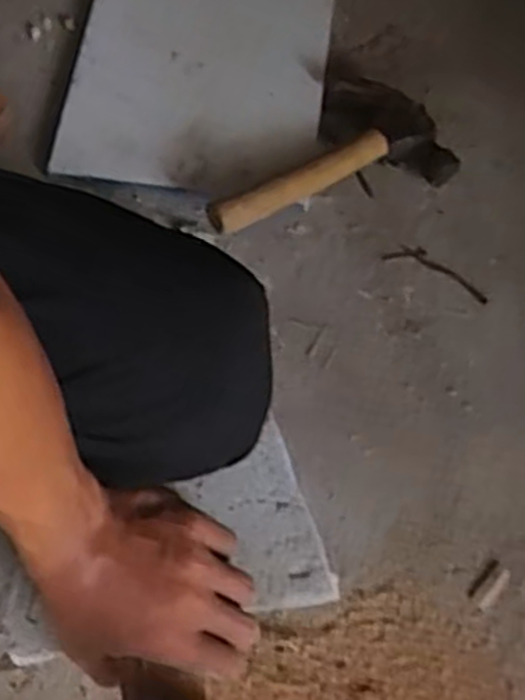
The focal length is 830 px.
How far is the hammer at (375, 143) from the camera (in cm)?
68.9
